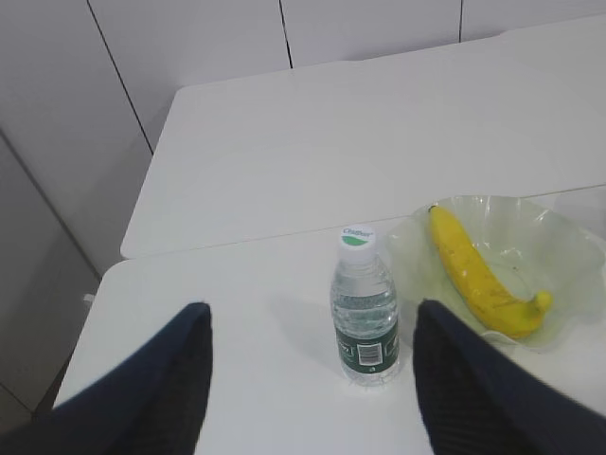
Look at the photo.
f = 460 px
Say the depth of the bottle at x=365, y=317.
0.389 m
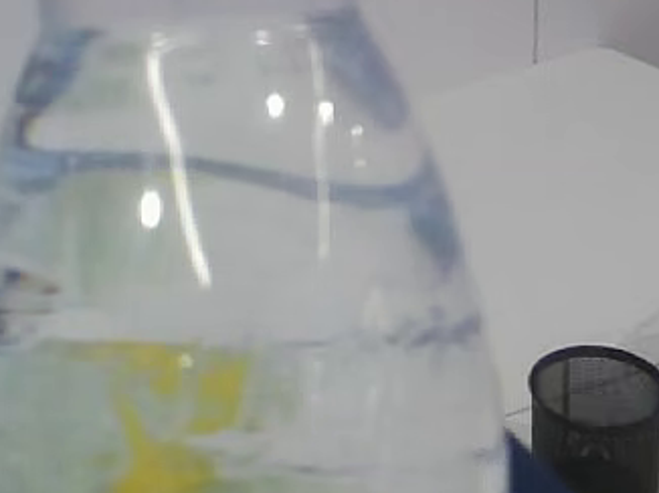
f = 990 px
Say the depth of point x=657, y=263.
0.948 m
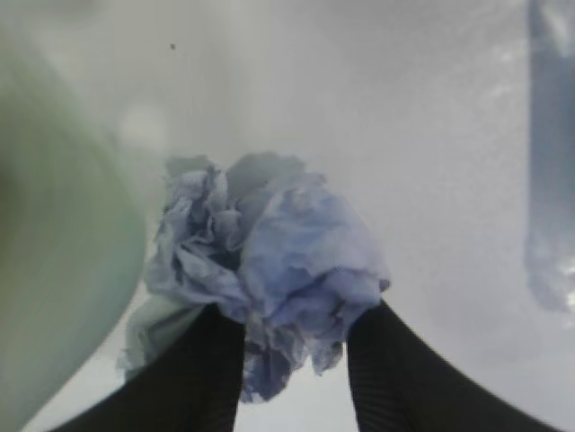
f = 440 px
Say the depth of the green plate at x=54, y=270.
0.125 m
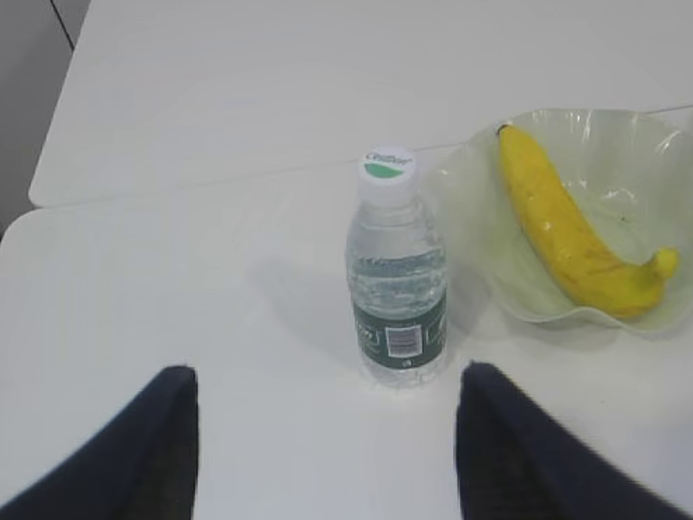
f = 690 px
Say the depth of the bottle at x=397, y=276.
0.382 m
